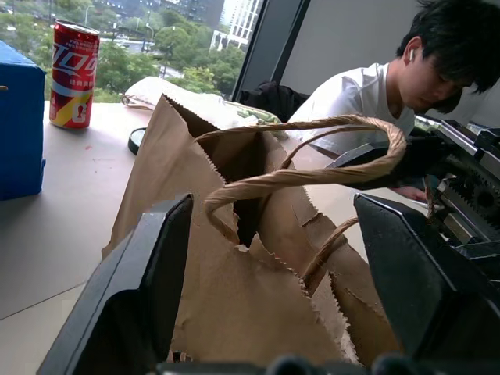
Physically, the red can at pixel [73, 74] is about 14.1 cm in length.
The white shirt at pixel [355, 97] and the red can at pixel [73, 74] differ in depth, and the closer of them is the red can.
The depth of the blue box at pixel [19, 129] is 26.1 cm.
